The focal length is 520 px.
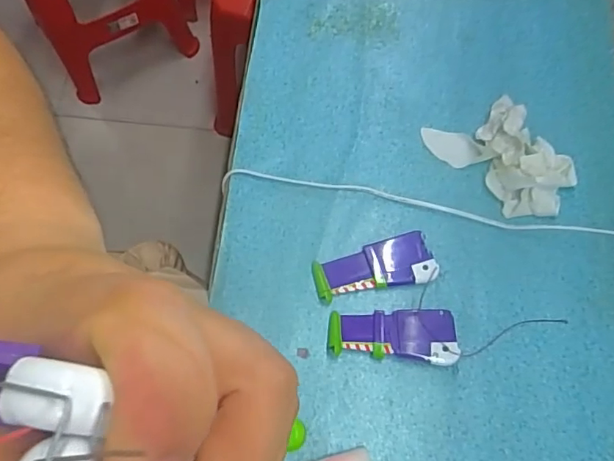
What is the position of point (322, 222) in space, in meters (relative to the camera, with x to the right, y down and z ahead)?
(0.016, -0.008, 0.544)

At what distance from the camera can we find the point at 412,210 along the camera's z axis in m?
0.544

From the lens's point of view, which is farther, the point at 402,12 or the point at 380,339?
the point at 402,12

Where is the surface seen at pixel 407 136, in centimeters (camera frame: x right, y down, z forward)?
(11.2, -10.4, 57.4)

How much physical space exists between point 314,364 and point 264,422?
395 millimetres

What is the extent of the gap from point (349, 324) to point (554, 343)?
0.640 ft

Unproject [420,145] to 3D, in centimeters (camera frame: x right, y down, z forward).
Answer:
(12.5, -9.3, 57.0)

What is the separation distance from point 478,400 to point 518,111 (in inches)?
11.75

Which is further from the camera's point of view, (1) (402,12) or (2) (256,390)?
(1) (402,12)

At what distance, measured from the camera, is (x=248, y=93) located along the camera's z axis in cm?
60.2

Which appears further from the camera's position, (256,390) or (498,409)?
(498,409)

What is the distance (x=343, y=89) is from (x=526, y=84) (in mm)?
206

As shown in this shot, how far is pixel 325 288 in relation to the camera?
513 mm

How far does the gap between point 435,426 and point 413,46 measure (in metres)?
0.416

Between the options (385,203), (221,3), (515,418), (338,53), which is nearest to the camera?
(515,418)

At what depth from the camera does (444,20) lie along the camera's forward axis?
615mm

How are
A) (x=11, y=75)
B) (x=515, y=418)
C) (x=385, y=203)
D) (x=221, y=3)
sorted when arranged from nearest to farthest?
1. (x=11, y=75)
2. (x=515, y=418)
3. (x=385, y=203)
4. (x=221, y=3)

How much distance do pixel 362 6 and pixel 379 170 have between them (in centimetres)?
22.0

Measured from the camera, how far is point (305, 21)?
2.050ft

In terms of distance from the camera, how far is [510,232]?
53.1cm

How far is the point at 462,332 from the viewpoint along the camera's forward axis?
50.3cm

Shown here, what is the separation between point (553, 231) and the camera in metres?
0.526

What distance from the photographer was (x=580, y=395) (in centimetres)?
47.8
